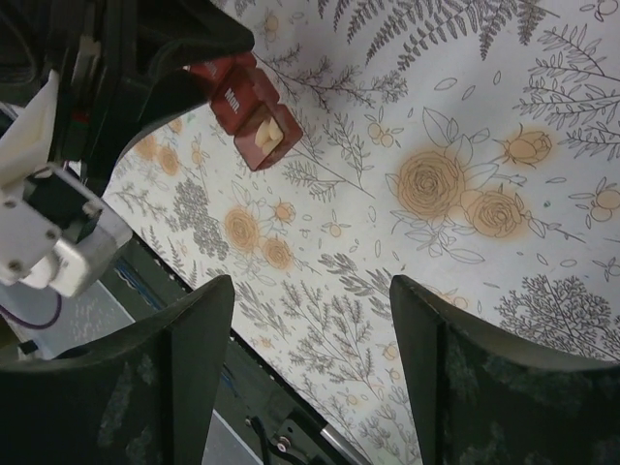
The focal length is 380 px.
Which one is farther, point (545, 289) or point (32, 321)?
point (32, 321)

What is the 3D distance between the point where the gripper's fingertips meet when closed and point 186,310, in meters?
0.056

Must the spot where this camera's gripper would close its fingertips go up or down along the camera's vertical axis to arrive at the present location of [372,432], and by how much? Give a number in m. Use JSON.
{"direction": "down", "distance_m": 0.146}

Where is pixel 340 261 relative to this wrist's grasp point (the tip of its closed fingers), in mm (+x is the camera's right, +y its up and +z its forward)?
(22, 1, 136)

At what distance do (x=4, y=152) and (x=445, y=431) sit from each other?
0.513 ft

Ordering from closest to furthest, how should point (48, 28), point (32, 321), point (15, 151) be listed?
point (15, 151) → point (48, 28) → point (32, 321)

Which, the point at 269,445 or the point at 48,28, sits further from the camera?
the point at 269,445

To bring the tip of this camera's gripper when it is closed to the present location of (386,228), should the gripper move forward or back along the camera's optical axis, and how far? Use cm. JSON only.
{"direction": "forward", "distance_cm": 10.7}

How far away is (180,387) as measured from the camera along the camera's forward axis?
3.61 inches

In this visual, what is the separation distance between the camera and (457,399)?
3.17 inches

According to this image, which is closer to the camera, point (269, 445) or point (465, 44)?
point (465, 44)

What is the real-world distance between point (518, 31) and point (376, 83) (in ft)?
0.257

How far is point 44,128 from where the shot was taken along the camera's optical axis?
0.445ft

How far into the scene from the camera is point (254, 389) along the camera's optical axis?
15.38 inches

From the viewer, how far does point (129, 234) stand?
0.472 ft

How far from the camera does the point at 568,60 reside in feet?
0.579

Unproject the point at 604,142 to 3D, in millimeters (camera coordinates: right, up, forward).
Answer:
(138, 44, 178)

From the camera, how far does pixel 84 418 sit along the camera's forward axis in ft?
0.183

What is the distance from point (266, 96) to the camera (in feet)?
0.750

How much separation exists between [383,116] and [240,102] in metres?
0.088

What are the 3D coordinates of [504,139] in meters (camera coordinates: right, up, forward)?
(0.102, 0.052, 0.201)

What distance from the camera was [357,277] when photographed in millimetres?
281

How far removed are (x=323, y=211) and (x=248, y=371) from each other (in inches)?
8.04

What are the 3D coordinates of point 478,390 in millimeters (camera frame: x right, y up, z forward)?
(30, -29, 70)

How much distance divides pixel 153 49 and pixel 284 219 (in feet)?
0.535

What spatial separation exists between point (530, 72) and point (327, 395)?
0.284 meters

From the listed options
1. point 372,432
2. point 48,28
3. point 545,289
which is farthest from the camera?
point 372,432
